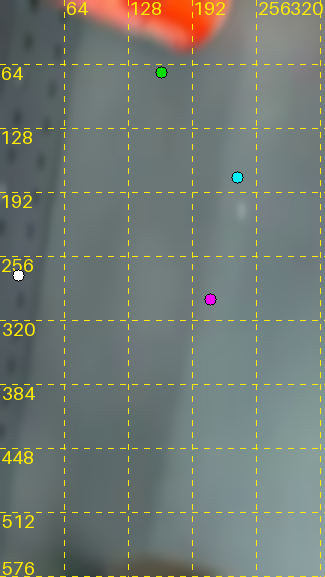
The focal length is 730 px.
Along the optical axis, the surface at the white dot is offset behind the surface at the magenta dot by 10.3 centimetres.
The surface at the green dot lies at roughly 44.9 centimetres from the camera.
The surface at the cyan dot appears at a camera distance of 40.0 centimetres.
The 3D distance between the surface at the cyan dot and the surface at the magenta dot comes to 6.9 centimetres.
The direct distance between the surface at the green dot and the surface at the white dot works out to 16.9 centimetres.
